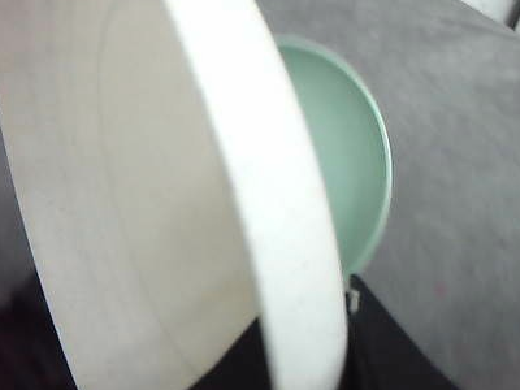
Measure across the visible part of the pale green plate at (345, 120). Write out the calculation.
Physical size ≈ 14.6 cm
Edge pixels: (320, 47), (376, 243)
Size in the image = √((376 - 320)² + (243 - 47)²) = 204 px
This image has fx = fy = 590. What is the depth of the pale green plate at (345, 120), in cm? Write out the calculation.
Depth = focal length · physical size / size in the image = 590 · 14.6 / 204 = 42.2 cm
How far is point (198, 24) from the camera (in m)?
0.08
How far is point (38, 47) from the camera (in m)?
0.20
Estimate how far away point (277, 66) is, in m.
0.08
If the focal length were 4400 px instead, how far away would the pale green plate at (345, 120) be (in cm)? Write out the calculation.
Depth = focal length · physical size / size in the image = 4400 · 14.6 / 204 = 314.9 cm
